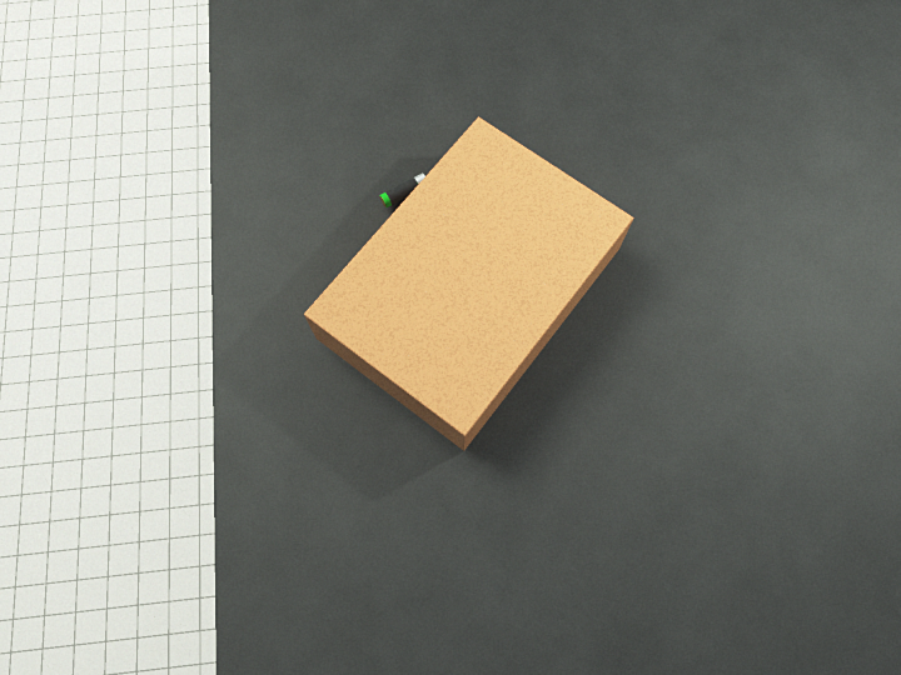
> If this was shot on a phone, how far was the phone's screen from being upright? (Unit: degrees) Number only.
71
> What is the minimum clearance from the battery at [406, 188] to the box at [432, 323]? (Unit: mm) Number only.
15
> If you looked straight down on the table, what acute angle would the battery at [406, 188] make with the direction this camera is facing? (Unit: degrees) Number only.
59
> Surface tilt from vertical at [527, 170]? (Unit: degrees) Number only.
90
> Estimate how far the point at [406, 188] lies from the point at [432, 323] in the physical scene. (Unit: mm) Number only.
176
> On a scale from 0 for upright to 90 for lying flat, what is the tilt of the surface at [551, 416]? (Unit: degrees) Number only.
90
